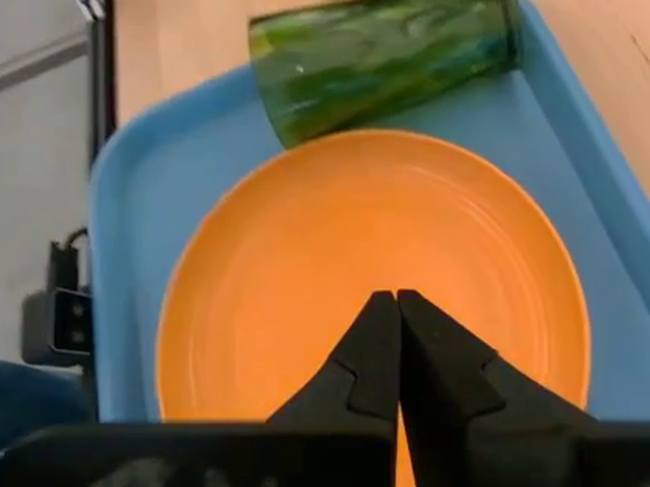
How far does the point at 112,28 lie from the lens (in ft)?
1.630

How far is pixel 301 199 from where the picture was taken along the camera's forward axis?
0.345m

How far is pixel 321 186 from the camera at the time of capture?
0.344 m

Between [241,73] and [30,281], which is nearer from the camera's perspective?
[241,73]

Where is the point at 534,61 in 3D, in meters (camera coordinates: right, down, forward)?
(0.138, -0.120, 0.321)

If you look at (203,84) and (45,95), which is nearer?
(203,84)

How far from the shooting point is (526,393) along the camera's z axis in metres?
0.063

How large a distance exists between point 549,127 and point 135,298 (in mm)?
316

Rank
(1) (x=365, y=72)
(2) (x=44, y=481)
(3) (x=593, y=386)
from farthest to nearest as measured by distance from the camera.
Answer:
(1) (x=365, y=72), (3) (x=593, y=386), (2) (x=44, y=481)

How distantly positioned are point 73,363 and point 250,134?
20.7cm

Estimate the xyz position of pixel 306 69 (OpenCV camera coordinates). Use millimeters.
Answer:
(-11, -109, 313)

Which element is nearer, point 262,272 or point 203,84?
point 262,272

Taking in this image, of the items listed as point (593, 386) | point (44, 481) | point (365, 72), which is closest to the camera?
point (44, 481)

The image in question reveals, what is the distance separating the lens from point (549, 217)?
0.297m

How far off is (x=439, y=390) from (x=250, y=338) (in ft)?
0.899

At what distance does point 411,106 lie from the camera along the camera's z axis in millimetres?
338

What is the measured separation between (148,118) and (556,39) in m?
0.315

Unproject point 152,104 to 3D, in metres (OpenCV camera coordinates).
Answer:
(-0.149, -0.121, 0.444)

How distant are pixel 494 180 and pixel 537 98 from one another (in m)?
0.073

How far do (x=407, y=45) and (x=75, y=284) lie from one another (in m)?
0.285

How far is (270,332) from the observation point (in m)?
0.332

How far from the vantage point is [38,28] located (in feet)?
6.589

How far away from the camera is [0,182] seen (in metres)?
1.834
